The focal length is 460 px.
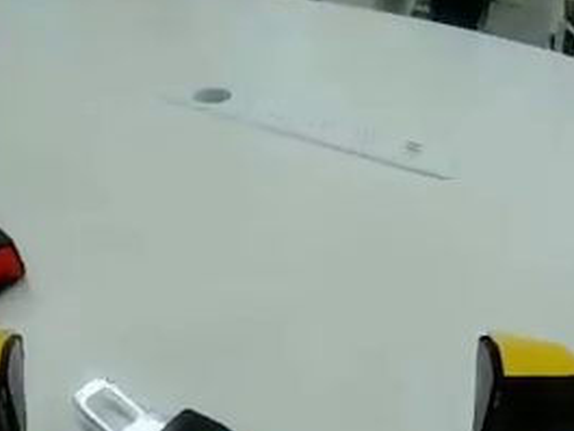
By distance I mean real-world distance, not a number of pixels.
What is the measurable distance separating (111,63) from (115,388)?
487mm

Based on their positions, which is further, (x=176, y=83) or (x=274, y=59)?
(x=274, y=59)

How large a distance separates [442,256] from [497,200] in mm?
98

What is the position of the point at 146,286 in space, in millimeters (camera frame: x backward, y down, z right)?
(-253, 43, -80)

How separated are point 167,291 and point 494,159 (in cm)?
32.4

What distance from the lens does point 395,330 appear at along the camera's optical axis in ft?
0.795

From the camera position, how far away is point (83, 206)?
1.005ft

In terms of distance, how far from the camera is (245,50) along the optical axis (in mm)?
627

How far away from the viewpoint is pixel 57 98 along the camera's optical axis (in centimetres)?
46.0

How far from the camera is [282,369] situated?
218mm

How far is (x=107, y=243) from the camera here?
28.0 centimetres

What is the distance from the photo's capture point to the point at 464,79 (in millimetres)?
601

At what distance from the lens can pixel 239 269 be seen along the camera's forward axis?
274mm

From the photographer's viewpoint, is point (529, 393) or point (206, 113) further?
point (206, 113)

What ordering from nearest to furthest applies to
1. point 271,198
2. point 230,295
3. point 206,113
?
point 230,295 → point 271,198 → point 206,113

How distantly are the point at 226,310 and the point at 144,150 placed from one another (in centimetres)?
19.4

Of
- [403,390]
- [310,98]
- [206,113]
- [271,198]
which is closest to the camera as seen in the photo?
[403,390]

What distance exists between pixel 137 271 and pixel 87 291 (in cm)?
3.3

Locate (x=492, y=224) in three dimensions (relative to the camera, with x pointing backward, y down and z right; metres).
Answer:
(-0.326, 0.011, 0.157)

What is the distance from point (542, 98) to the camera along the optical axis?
1.863ft

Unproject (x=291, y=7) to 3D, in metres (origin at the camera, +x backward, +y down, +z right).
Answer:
(-0.900, -0.437, 0.016)

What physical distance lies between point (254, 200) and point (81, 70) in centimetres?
36.0

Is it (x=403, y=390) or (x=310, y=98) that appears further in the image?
(x=310, y=98)
